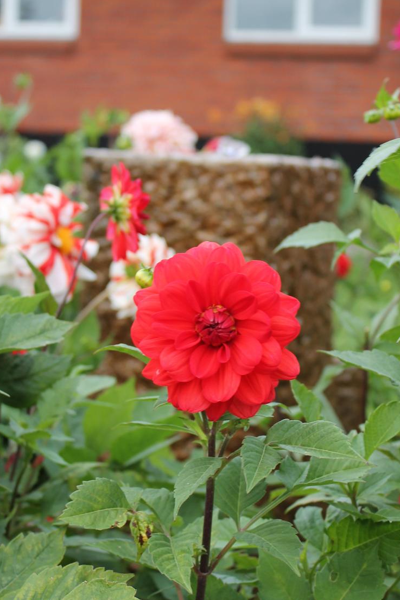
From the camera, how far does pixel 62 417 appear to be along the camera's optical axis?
98 cm

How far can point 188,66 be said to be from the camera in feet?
26.8

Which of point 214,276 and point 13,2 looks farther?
point 13,2

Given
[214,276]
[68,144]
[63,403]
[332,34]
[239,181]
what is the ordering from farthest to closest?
1. [332,34]
2. [68,144]
3. [239,181]
4. [63,403]
5. [214,276]

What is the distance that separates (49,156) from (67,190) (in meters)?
0.58

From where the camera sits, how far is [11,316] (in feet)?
2.64

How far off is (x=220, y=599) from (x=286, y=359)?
0.70 ft

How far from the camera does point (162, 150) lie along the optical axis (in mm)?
2556

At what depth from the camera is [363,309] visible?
2.78 meters

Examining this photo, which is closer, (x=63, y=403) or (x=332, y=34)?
(x=63, y=403)

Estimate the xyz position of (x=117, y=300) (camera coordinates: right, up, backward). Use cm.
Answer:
(-12, 0, -129)

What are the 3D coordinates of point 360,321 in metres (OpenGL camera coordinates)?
(0.21, -0.03, -1.15)

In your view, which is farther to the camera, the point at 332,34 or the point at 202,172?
the point at 332,34

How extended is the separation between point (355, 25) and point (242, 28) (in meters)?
1.03

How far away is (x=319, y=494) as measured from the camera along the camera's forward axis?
0.80 meters

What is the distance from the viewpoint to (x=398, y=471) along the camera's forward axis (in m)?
0.73

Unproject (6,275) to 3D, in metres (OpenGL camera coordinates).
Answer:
(-0.26, 0.03, -1.20)

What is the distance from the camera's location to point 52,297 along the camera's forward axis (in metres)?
0.98

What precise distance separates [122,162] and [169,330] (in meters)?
1.32

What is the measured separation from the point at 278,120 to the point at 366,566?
7286 millimetres

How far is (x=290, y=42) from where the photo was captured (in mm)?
8025

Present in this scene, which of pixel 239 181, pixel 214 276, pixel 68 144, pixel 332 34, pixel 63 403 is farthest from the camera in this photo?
pixel 332 34

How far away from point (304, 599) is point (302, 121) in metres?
7.67
